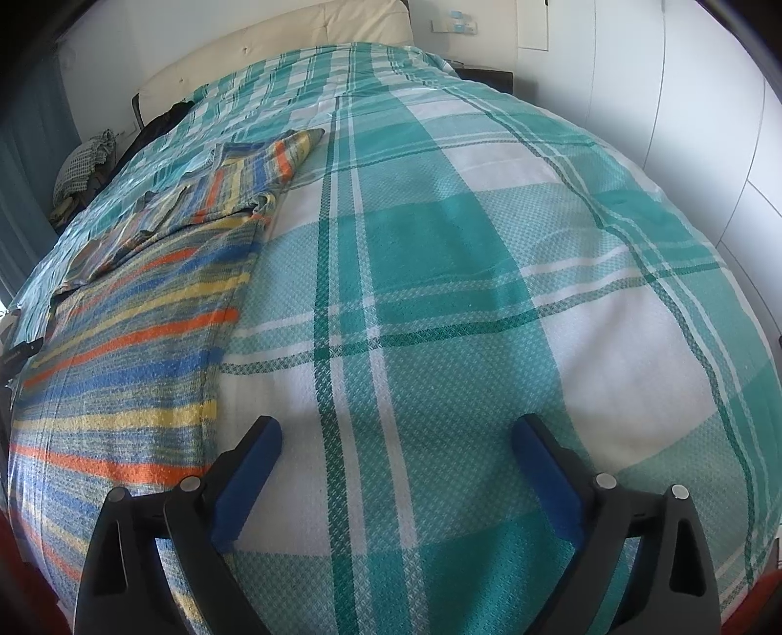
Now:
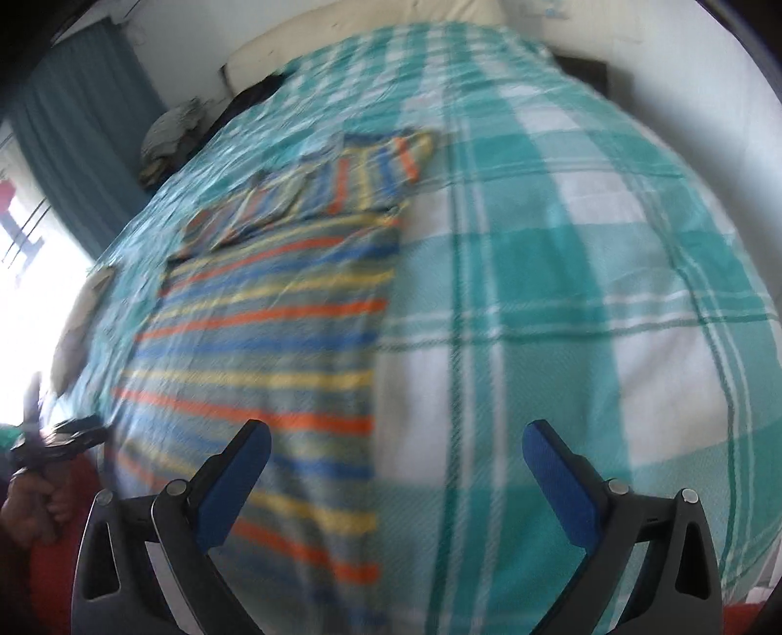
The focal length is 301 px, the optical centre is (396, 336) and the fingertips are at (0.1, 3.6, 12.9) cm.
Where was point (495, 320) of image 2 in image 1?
[372, 315]
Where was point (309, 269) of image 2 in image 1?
[163, 284]
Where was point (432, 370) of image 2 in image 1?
[293, 394]
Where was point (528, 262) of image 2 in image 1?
[413, 237]
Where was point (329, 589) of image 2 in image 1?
out of view
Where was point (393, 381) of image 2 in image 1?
[243, 414]
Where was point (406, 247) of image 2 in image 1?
[267, 245]
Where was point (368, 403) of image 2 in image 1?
[210, 444]
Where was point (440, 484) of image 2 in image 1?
[324, 551]
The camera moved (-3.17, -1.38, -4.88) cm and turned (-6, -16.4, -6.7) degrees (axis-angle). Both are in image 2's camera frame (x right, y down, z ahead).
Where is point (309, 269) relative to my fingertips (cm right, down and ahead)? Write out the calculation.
Match in image 1: (163, 284)
Lens distortion: too large to triangulate
Depth ~ 24.3 cm
Right of the camera ~ -7.3 cm
Down from the camera ~ -5.7 cm
From the fingertips = (right, down, depth) - fingertips = (-7.3, -5.7, 24.3) - (0.1, 3.6, 12.9) = (-7.4, -9.3, 11.4) cm
Between the fingers? no
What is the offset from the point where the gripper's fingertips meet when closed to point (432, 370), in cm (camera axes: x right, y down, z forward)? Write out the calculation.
Match in image 1: (293, 394)
Lens distortion: too large to triangulate
Depth ~ 17.2 cm
Right of the camera = (x - centre x) * depth / focal length = (432 - 396) * 17.2 / 301 = 2.1 cm
Down from the camera = (y - centre y) * depth / focal length = (370 - 336) * 17.2 / 301 = 1.9 cm
From the fingertips = (right, down, depth) - fingertips = (2.1, 1.9, 17.2) - (0.1, 3.6, 12.9) = (2.0, -1.7, 4.3) cm
Between the fingers? no
